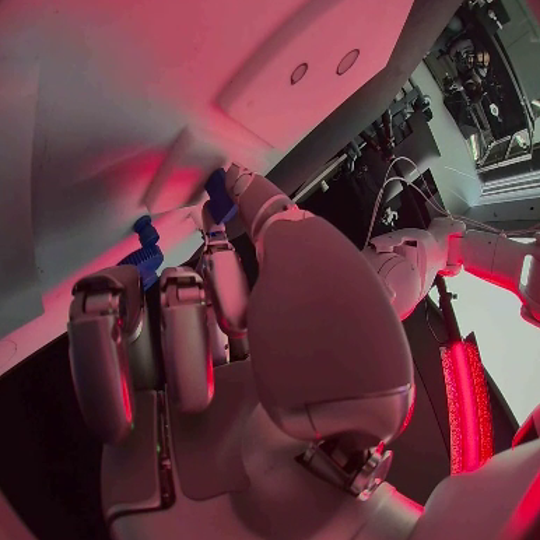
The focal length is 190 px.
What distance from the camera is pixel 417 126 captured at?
96.8 cm

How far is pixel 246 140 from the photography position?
0.12 metres

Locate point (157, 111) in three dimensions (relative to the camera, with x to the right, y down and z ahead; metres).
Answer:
(-0.044, -0.049, 0.055)

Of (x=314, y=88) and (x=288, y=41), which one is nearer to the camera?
(x=288, y=41)

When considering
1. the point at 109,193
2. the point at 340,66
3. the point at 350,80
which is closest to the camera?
the point at 109,193

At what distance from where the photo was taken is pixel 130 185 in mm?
75

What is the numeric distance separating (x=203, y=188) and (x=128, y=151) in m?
0.07

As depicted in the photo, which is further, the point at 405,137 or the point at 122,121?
the point at 405,137

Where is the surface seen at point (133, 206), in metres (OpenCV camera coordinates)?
(-0.080, -0.029, 0.090)

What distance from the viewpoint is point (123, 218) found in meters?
0.09

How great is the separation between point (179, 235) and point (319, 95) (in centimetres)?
17.6

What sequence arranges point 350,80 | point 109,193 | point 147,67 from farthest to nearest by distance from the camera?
1. point 350,80
2. point 109,193
3. point 147,67

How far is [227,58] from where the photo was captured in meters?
0.06

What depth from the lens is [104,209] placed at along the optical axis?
7.0 centimetres

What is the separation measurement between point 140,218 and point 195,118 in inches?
2.70

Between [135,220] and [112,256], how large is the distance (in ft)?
0.12

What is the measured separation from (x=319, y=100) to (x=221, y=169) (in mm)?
94

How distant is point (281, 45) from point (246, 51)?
0.02 metres

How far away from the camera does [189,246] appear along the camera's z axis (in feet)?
0.85

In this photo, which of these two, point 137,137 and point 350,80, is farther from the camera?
point 350,80

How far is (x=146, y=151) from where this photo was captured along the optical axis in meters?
0.07

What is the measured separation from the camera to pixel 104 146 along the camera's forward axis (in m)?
0.05

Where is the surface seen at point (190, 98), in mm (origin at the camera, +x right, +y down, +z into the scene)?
(-33, -58, 62)
